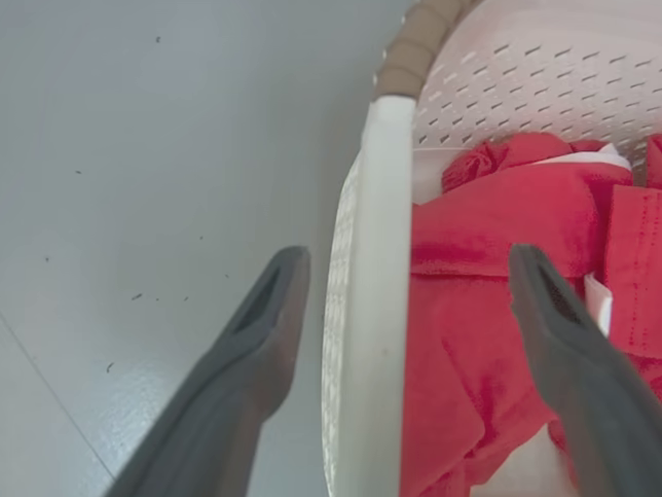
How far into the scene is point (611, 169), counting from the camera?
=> 8.4 in
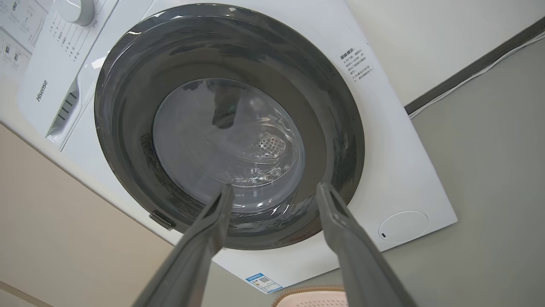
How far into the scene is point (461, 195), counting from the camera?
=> 21.1 in
